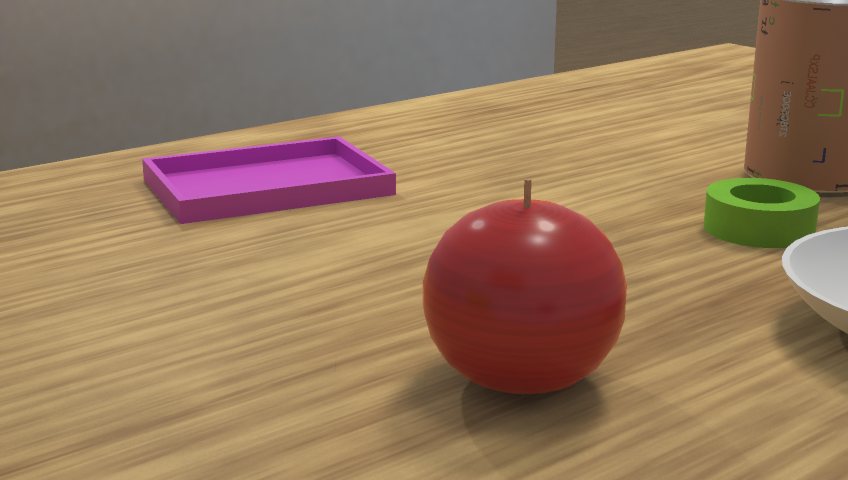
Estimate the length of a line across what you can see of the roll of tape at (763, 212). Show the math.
True size ≈ 5.3 cm
Edge pixels: (705, 206), (817, 219)
Size in the image = √((817 - 705)² + (219 - 206)²) = 113 px
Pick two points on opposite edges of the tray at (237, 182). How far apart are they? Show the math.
True size ≈ 12.7 cm
Edge pixels: (154, 192), (385, 166)
Size in the image = √((385 - 154)² + (192 - 166)²) = 232 px
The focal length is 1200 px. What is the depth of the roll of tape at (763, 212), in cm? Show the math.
Depth = focal length · true size / size in the image = 1200 · 5.3 / 113 = 56.3 cm
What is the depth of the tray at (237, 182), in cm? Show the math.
Depth = focal length · true size / size in the image = 1200 · 12.7 / 232 = 65.7 cm
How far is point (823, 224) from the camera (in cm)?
61.4
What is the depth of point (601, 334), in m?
0.41
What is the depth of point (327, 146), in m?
0.72
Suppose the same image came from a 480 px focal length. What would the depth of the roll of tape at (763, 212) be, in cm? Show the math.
Depth = focal length · true size / size in the image = 480 · 5.3 / 113 = 22.5 cm
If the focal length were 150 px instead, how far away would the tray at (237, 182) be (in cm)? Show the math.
Depth = focal length · true size / size in the image = 150 · 12.7 / 232 = 8.2 cm
